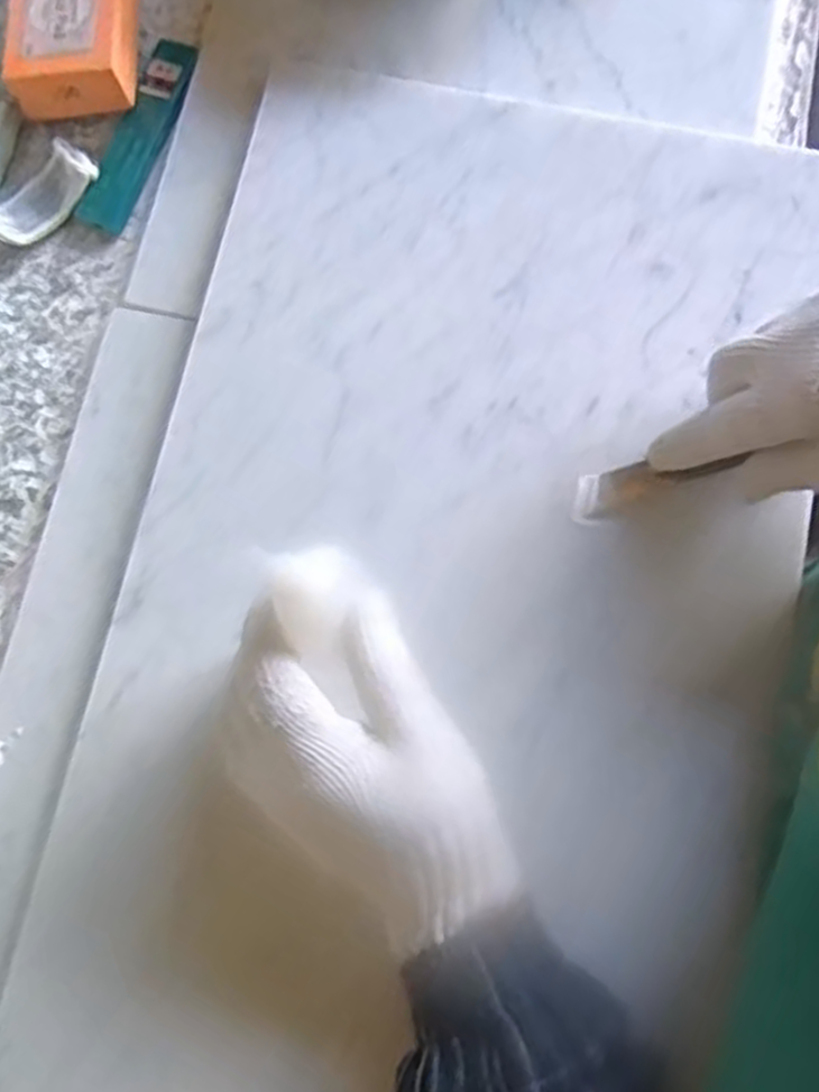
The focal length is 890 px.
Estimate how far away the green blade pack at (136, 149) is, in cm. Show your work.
Edge pixels: (185, 43), (96, 228)
Actual span: about 11.0 cm
Apparent span = sqrt((185 - 96)^2 + (228 - 43)^2) = 205 px
Distance = focal length * actual span / apparent span = 890 * 11.0 / 205 = 47.8 cm
